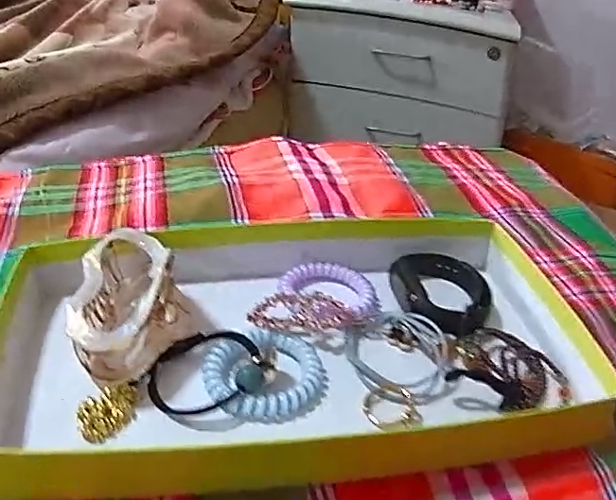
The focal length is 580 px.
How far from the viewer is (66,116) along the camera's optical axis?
61.7 cm

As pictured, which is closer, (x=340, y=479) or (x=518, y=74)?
(x=340, y=479)

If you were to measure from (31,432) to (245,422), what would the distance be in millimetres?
94

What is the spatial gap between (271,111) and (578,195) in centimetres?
69.0

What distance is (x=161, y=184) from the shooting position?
1.380 feet

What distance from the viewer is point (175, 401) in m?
0.244

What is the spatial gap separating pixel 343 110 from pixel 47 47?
1.867ft

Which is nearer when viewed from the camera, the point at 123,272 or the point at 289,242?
the point at 123,272

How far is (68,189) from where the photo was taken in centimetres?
41.5

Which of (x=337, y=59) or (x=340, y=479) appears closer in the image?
(x=340, y=479)

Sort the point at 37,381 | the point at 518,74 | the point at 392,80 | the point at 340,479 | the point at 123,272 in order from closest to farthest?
the point at 340,479
the point at 37,381
the point at 123,272
the point at 392,80
the point at 518,74

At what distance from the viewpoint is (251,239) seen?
1.071 feet

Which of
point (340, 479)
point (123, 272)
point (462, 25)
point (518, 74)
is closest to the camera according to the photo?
point (340, 479)

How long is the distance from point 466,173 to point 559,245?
11.8cm

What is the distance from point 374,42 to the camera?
963 mm

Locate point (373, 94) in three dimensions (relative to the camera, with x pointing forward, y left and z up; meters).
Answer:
(1.009, -0.123, 0.276)

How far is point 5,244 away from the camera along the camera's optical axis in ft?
1.167

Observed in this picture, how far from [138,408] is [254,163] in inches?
10.25

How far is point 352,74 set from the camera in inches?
39.42

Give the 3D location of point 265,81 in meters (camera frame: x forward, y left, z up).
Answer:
(1.043, 0.067, 0.311)

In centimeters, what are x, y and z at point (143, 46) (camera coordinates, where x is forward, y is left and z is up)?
(90.1, 25.3, 34.6)

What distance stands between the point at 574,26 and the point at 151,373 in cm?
138.1

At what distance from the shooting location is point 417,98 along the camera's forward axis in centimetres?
99.2
